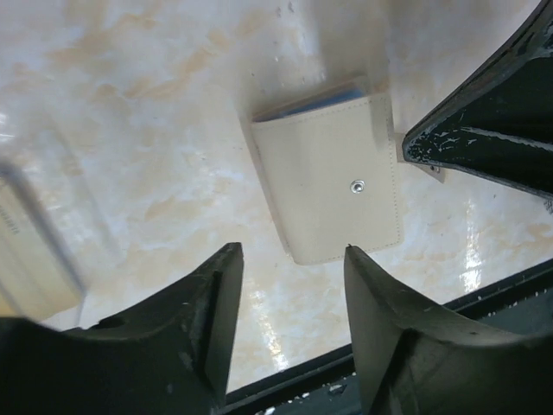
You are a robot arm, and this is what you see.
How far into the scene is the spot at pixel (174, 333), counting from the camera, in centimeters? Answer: Roughly 6.9 cm.
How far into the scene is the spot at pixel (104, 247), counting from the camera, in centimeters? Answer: Roughly 22.9 cm.
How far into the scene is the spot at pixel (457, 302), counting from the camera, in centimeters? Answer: Roughly 34.1 cm.
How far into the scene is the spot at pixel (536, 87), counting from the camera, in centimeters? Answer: Roughly 13.5 cm.
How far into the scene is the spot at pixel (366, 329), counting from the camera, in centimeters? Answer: Roughly 10.1 cm.
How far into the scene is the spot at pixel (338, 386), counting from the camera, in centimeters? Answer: Roughly 34.4 cm.
